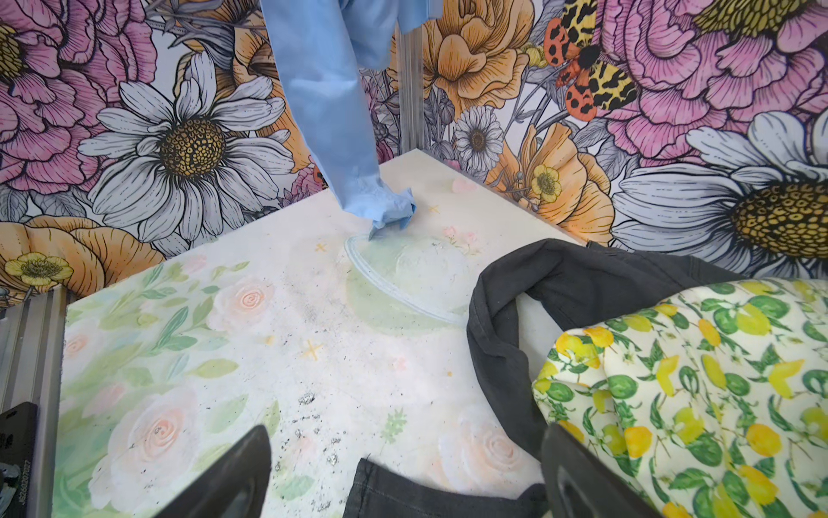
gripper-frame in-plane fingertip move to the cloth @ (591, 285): 8.9 inches to the right, 3.2 inches down
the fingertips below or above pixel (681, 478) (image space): above
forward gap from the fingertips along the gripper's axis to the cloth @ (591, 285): 9.5 inches
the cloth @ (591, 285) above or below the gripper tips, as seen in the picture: above
